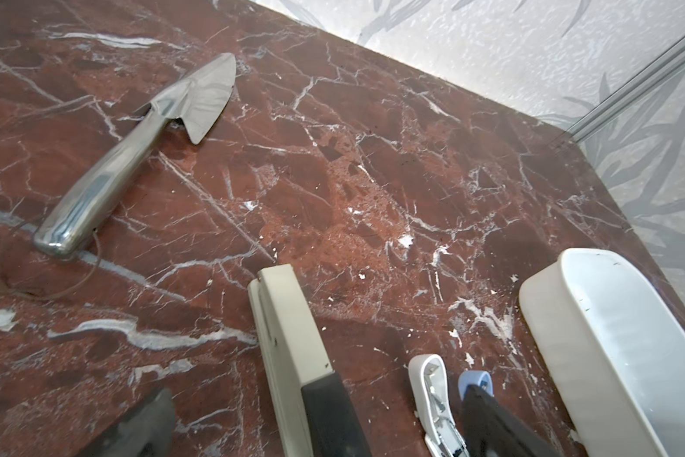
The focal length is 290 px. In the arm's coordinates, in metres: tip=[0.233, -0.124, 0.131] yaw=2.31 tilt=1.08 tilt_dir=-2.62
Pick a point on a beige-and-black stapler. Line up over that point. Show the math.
Beige-and-black stapler: at (284, 320)
Where the gripper would land: (242, 423)
Gap right in the picture ≈ 0.012 m
Gap up in the picture ≈ 0.052 m
Picture right, in the arm's axes = (cos(yaw), sin(yaw)) = (cos(2.31), sin(2.31)) = (-0.674, 0.739)
Picture up, in the arm's axes = (-sin(yaw), cos(yaw)) = (-0.739, -0.674)
Move = gap right × picture right + gap up × picture up = 0.012 × (-0.674, 0.739) + 0.052 × (-0.739, -0.674) = (-0.047, -0.026) m
New position = tip + move = (0.233, -0.124) + (-0.047, -0.026) = (0.186, -0.150) m
Distance to move = √((-0.047)² + (-0.026)²) = 0.054 m
Already lined up (within 0.02 m)? 0.054 ≥ 0.02, so no
